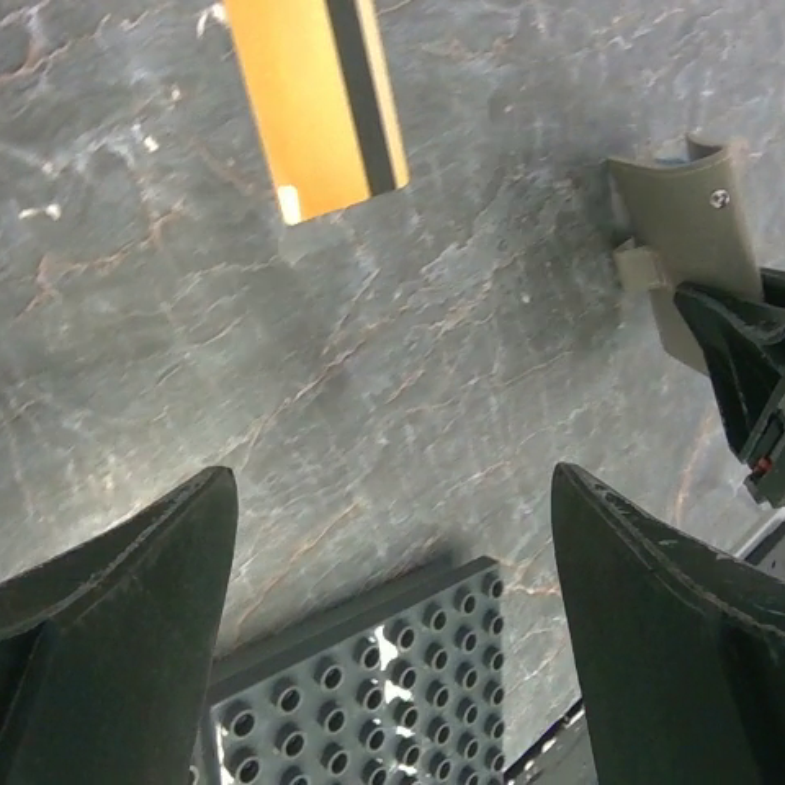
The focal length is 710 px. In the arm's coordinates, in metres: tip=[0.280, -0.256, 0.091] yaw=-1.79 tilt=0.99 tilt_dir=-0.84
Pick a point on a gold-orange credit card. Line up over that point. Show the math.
Gold-orange credit card: pixel (309, 49)
Spot straight below the gripper: (212, 431)
Offset right in the picture ≈ 0.034 m
Offset up in the picture ≈ 0.113 m
Picture right, in the arm's axes = (cos(yaw), sin(yaw)) = (cos(-1.79), sin(-1.79)) = (-0.217, -0.976)
Picture up, in the arm's axes = (-sin(yaw), cos(yaw)) = (0.976, -0.217)
Move = offset right * picture right + offset up * picture up = 0.034 * (-0.217, -0.976) + 0.113 * (0.976, -0.217) = (0.103, -0.058) m
Target = tip + move = (0.280, -0.256) + (0.103, -0.058) = (0.383, -0.314) m
Distance to move = sqrt(0.103^2 + (-0.058)^2) = 0.118 m
Already lined up (within 0.02 m)? 0.118 >= 0.02, so no
